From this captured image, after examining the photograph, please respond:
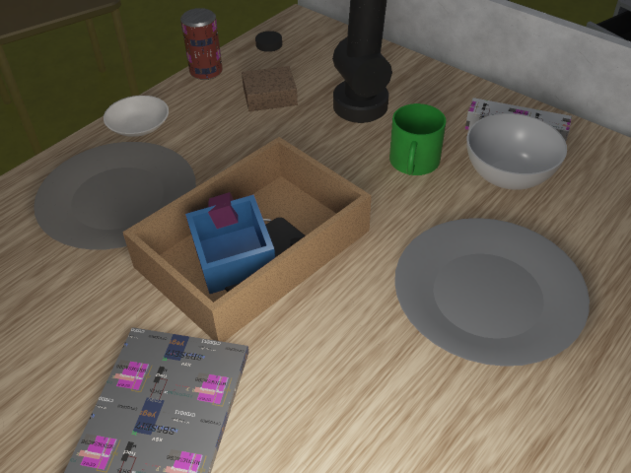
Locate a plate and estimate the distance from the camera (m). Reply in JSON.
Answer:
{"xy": [109, 192], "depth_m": 1.132}

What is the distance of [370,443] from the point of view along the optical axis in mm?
823

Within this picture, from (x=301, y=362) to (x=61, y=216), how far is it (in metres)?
0.47

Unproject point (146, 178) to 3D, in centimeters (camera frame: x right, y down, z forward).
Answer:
(-28.3, -9.7, 115.5)

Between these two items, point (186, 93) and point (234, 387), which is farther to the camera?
point (186, 93)

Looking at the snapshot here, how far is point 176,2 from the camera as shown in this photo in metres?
3.14

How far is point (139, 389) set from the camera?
0.86m

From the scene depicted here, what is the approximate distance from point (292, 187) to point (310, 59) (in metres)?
0.39

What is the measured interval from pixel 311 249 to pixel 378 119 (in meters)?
0.40

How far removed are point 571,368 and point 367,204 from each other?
1.176ft

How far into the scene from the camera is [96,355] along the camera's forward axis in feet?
3.01

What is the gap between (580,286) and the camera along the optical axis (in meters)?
0.96

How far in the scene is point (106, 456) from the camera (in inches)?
31.56

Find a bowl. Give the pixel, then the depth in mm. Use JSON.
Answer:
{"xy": [136, 115], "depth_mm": 1278}

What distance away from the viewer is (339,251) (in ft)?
3.39

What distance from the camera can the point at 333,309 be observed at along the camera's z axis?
3.159 feet

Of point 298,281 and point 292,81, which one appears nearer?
point 298,281

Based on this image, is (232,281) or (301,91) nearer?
(232,281)

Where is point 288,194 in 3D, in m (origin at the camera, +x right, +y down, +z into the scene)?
(-0.044, -0.068, 1.124)
